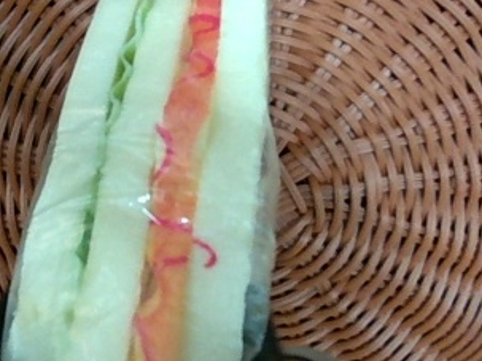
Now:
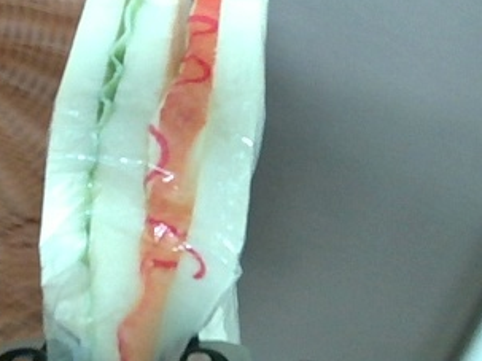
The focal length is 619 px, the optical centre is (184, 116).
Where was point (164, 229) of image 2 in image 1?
moved
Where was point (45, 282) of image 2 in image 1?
moved
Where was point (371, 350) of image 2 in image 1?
out of view
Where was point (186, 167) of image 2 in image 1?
moved
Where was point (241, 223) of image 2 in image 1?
moved
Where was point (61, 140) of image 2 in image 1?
moved
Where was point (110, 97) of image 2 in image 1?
moved
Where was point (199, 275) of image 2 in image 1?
moved
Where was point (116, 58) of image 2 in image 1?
moved
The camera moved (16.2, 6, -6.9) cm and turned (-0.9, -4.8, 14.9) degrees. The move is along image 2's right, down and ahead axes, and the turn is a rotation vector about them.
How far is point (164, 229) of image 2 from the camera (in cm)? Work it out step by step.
Match in image 1: it moved, so can't triangulate
Depth: about 12.9 cm
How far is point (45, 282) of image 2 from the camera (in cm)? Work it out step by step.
Match in image 1: it moved, so can't triangulate
Depth: about 12.8 cm
